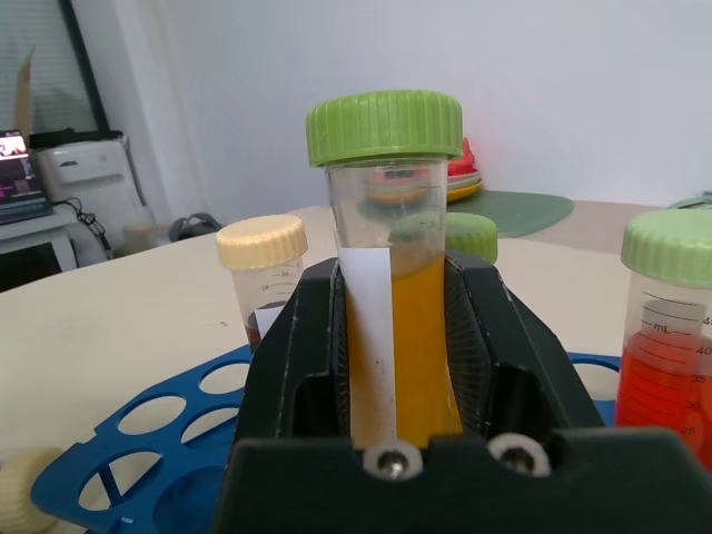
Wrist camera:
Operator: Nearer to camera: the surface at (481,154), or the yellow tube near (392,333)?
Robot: yellow tube near (392,333)
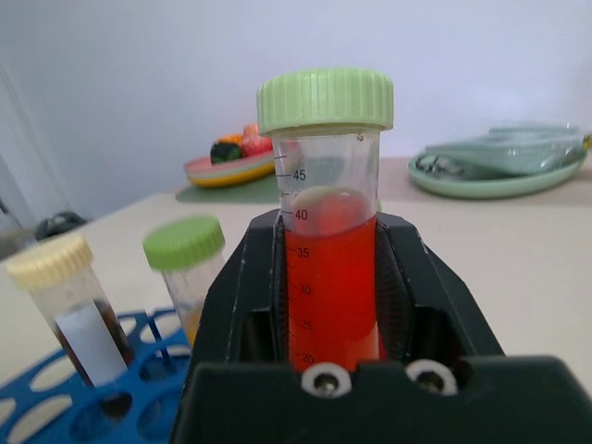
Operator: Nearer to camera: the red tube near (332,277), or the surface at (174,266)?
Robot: red tube near (332,277)
